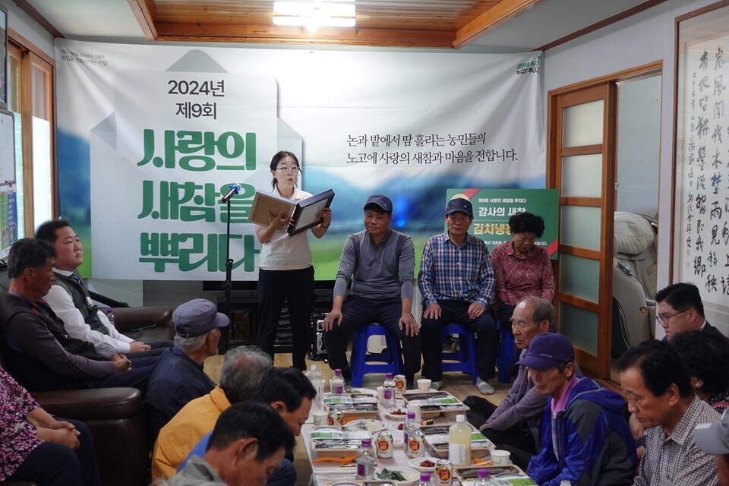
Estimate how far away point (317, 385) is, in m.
4.151
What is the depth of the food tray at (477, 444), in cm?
364.4
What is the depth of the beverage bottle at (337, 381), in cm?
430.8
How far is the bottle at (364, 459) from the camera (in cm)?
314.9
